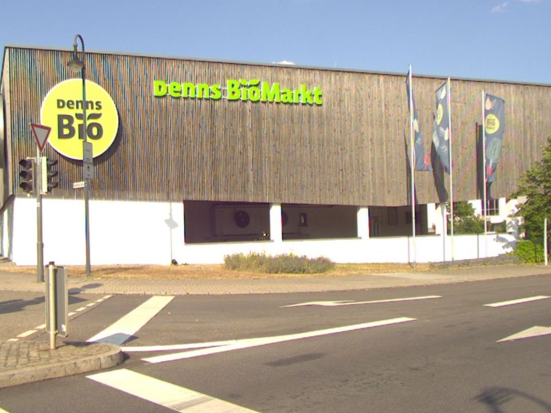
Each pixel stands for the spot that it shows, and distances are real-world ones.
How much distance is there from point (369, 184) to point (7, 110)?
16.2 m

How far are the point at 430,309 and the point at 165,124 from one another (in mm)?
14488

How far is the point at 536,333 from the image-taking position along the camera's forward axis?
922 cm

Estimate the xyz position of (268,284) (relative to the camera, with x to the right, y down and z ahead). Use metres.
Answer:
(-0.22, 1.94, 15.15)

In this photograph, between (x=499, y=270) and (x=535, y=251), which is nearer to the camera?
(x=499, y=270)

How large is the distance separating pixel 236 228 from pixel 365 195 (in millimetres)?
6945

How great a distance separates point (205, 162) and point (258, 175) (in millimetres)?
2426

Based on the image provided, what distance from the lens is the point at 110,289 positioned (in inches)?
523

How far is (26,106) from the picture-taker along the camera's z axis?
2043cm

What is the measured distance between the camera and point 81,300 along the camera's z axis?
11.5 m

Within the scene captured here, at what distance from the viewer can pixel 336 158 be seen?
88.5 feet

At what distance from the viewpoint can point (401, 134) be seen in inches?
1131

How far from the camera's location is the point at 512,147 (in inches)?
1259

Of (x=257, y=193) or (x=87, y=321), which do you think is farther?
(x=257, y=193)

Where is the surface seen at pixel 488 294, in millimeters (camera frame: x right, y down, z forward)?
(4871, 2007, 14674)

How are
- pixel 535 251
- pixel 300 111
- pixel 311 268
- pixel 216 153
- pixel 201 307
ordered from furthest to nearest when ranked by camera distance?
pixel 535 251 > pixel 300 111 > pixel 216 153 > pixel 311 268 > pixel 201 307

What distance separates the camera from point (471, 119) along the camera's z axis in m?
30.8

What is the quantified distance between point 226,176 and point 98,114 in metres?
5.95

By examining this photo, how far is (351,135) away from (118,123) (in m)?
10.9

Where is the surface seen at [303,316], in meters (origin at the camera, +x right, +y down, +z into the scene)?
(0.45, 1.83, 10.09)

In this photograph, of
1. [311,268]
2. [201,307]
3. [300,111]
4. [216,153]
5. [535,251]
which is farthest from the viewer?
[535,251]

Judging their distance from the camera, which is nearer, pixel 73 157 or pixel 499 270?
pixel 73 157

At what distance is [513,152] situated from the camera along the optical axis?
32.0 meters
